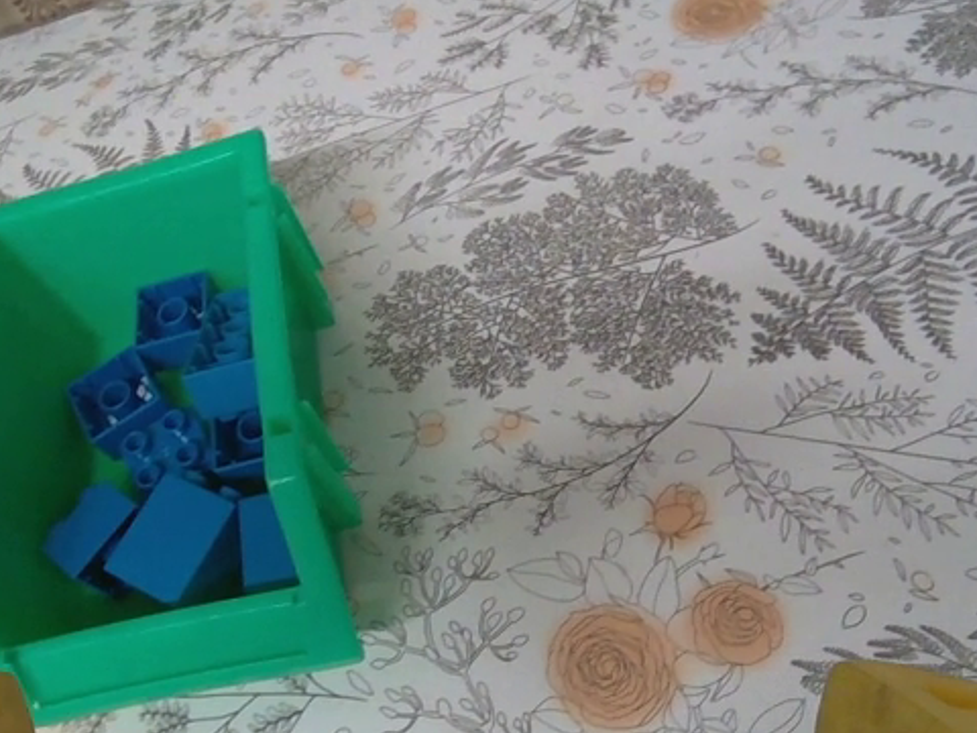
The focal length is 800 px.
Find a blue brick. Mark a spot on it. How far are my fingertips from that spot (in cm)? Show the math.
Where the fingertips would meet: at (425, 705), depth: about 9.3 cm
Blue brick: at (176, 554), depth: about 26.1 cm
Ahead = object depth - fingertip depth = 26.1 - 9.3 = 16.8 cm
Right of the fingertips: about -8.0 cm
Down from the fingertips: about 1.5 cm
Straight-line distance = sqrt(ahead^2 + right^2 + down^2) = sqrt(16.8^2 + (-8.0)^2 + 1.5^2) = 18.7 cm
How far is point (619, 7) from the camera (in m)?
0.388
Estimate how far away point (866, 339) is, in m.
0.280
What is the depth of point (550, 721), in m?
0.245
